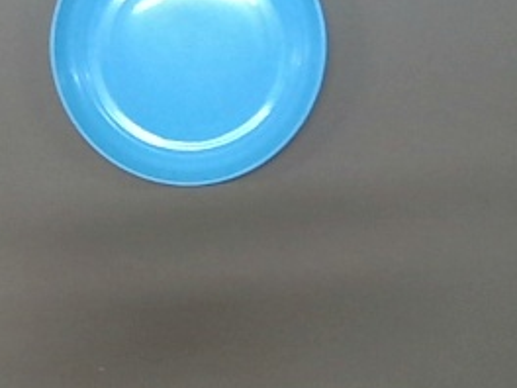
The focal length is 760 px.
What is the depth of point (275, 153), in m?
0.550
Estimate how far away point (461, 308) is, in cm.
58.0
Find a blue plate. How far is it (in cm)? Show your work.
Location: (188, 28)
Edges: (51, 46), (326, 46)
Span in the image = 326 - 51 = 275 px
Actual span ≈ 19.7 cm
Distance = focal length × actual span / span in the image = 760 × 19.7 / 275 = 54.4 cm
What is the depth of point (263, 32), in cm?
55.1
